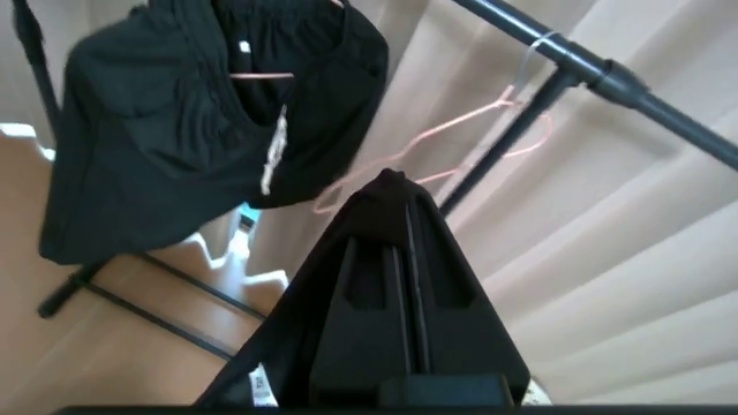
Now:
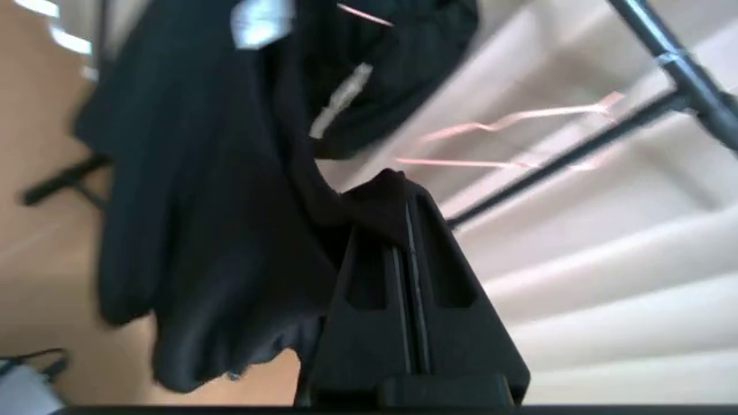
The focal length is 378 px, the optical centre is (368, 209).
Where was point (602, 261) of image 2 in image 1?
[589, 229]
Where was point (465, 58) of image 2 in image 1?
[390, 77]
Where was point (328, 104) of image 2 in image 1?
[267, 161]
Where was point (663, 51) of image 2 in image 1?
[534, 38]
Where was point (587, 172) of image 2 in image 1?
[545, 147]
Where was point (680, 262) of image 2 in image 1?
[664, 212]
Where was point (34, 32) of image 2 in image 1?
[23, 156]
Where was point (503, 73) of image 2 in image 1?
[430, 79]
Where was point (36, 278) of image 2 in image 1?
[71, 381]
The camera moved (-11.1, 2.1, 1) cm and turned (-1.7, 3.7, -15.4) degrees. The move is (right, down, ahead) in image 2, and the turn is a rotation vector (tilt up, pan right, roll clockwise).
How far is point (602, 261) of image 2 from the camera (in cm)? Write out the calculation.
In image 1: (589, 229)
Lens distortion: small
Corrected for the turn = (589, 229) rotated by (1.7, -3.7, 15.4) degrees = (546, 270)
Disparity in x = 546 − 602 = -56 px
Pixels from centre = 546 − 368 = 178 px
Depth = (focal length × move right − pixels from centre × move ahead) ÷ disparity = (378 × (-11.1) − 178 × 1) ÷ (-56) = (-4195.8 − 178) ÷ (-56) = -4373.8 ÷ (-56) = 78.1 cm
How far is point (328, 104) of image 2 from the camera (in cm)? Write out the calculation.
In image 1: (267, 161)
Lens distortion: small
Corrected for the turn = (267, 161) rotated by (1.7, -3.7, 15.4) degrees = (258, 120)
Disparity in x = 258 − 328 = -70 px
Pixels from centre = 258 − 368 = -110 px
Depth = (focal length × move right − pixels from centre × move ahead) ÷ disparity = (378 × (-11.1) − (-110) × 1) ÷ (-70) = (-4195.8 − (-110)) ÷ (-70) = -4085.8 ÷ (-70) = 58.4 cm
